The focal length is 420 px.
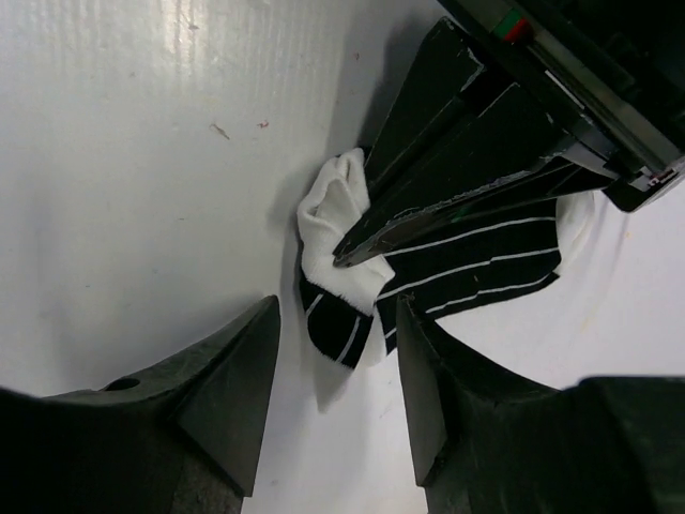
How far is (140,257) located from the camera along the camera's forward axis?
5.06 inches

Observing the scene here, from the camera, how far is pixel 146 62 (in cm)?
11.5

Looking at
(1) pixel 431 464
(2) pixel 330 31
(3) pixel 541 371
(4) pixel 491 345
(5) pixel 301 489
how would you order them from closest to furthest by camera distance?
(1) pixel 431 464, (2) pixel 330 31, (5) pixel 301 489, (4) pixel 491 345, (3) pixel 541 371

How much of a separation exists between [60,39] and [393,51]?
10.5 centimetres

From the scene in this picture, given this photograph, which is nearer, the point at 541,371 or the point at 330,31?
the point at 330,31

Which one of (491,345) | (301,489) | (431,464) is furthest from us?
(491,345)

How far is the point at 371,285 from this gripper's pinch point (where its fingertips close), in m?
0.019

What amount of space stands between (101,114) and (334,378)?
5.17 inches

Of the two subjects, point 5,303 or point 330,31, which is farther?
point 330,31

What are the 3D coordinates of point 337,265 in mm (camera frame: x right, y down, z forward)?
(-5, 4, 149)

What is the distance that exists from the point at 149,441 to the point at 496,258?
0.604 feet

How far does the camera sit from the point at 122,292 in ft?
0.421

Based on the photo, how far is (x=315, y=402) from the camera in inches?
7.17

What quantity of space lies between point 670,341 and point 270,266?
43.1cm

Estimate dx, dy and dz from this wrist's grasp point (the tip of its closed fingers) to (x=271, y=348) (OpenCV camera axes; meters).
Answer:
(-0.020, 0.011, -0.016)

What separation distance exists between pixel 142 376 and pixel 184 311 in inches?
2.42

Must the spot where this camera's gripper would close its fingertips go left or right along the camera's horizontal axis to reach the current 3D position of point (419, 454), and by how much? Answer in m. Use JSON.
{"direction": "right", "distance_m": 0.021}

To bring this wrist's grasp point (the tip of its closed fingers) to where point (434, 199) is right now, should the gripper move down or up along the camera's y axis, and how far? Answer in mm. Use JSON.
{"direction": "up", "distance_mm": 35}

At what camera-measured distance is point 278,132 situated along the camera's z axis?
14.1 centimetres

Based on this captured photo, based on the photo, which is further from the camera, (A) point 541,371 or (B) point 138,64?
(A) point 541,371

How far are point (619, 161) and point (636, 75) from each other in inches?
1.79

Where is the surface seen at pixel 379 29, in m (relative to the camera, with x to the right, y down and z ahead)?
(0.010, -0.081, 0.151)

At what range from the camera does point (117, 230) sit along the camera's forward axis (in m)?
0.123

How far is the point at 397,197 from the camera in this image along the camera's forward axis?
13.0 cm

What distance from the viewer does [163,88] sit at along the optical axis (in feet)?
0.392

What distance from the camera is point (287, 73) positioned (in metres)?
0.137

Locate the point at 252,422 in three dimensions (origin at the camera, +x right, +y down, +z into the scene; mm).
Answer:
(-26, 44, 110)
